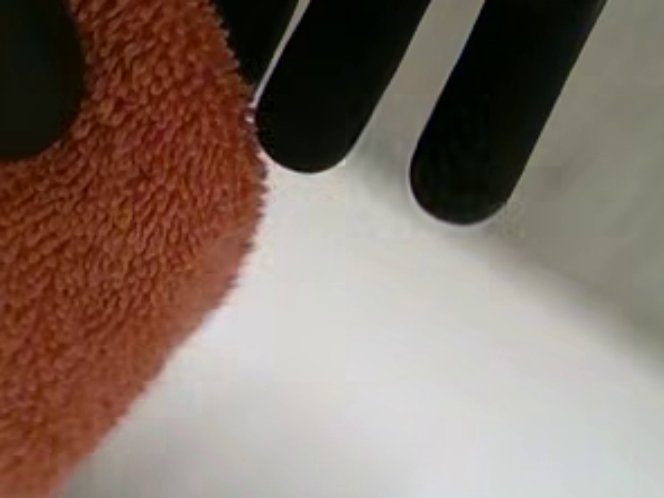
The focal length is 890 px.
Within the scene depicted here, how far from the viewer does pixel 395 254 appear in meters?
0.538

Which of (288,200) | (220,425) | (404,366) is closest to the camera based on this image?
(220,425)

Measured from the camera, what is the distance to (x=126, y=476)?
251 mm

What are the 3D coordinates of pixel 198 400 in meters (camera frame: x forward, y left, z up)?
(0.301, 0.045, -0.051)

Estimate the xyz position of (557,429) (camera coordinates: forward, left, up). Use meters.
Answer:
(0.435, -0.103, -0.083)

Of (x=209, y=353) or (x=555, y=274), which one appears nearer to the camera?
(x=209, y=353)

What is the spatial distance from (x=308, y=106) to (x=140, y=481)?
0.155 meters

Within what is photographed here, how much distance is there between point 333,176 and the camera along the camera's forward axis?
0.611 metres

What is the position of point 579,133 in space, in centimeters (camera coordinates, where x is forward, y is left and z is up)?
(61.7, -16.3, 7.8)

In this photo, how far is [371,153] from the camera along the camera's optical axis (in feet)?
2.202

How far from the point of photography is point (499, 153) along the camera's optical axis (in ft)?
0.414

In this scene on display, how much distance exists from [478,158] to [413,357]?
30.2 cm

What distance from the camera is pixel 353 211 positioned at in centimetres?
56.4

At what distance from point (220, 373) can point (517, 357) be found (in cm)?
21.8

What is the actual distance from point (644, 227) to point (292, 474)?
0.396 m

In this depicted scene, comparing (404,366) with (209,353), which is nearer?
(209,353)

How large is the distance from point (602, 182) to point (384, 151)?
0.150m

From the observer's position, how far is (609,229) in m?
0.622

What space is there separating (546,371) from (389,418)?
0.547ft

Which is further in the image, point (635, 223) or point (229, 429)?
point (635, 223)

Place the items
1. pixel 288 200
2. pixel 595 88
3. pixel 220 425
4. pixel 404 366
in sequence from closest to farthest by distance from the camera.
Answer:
pixel 220 425 → pixel 404 366 → pixel 288 200 → pixel 595 88

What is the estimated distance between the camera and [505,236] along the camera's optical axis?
64.7 cm

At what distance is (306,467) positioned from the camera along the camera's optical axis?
30.1 cm
